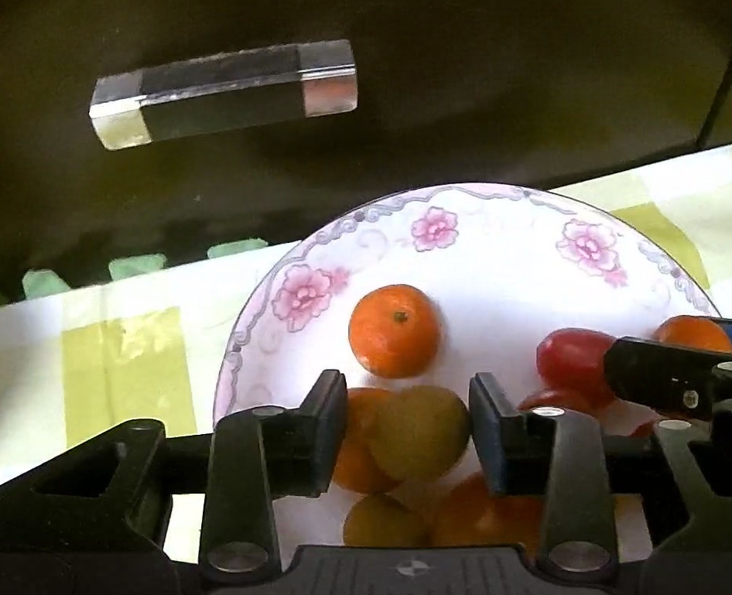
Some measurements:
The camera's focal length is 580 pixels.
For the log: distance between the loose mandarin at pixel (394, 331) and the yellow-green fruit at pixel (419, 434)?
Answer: 4.8 cm
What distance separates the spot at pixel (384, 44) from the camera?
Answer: 19.2 cm
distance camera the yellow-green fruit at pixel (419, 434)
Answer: 15.7 cm
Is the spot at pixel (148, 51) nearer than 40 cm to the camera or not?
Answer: yes
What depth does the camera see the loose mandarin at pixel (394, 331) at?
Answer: 19.7 cm
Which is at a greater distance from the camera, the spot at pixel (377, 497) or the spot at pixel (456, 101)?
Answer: the spot at pixel (456, 101)
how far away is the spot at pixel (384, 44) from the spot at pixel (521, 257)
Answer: 10.1 cm
